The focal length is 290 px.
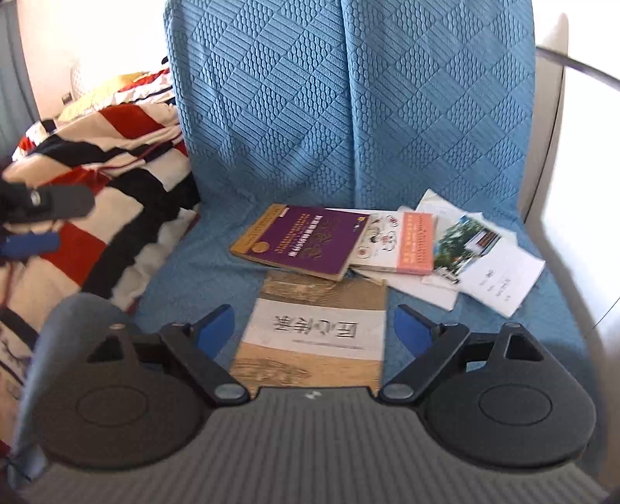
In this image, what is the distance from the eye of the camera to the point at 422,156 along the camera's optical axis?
47.9 cm

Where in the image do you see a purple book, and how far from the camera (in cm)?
(302, 240), 48.0 cm

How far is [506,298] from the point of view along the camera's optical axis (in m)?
0.34

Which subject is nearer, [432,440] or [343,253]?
[432,440]

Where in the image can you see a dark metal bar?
[583,68]

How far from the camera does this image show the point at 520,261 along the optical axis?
15.22 inches

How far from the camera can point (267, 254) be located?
0.47 metres

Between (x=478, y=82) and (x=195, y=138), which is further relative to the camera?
(x=195, y=138)

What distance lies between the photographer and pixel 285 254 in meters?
0.46

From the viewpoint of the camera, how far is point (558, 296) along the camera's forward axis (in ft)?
1.09

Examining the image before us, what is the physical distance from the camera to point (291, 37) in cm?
37.8

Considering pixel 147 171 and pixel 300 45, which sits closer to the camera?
pixel 300 45

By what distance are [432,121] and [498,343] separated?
466 millimetres

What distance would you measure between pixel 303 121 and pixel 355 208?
0.611ft

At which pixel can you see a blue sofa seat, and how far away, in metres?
[186, 279], 0.463 metres

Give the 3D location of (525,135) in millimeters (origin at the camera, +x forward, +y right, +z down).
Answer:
(387, 376, -190)

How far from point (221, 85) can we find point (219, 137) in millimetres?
103

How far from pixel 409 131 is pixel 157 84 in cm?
107.6

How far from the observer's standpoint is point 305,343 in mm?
347

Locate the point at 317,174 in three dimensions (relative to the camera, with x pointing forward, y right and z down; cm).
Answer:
(51.7, 0.4, -12.3)
